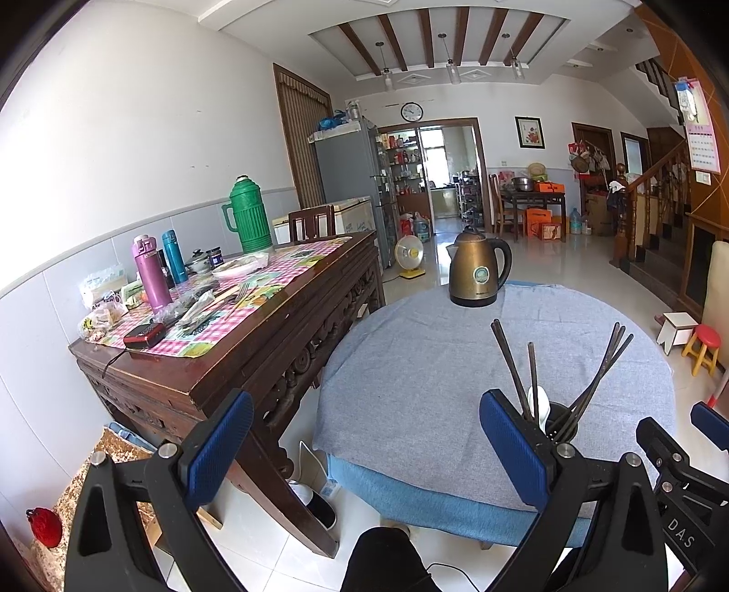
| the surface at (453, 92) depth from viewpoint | 344 cm |
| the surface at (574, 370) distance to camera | 47 cm |
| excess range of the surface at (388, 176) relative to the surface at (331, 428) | 335 cm |
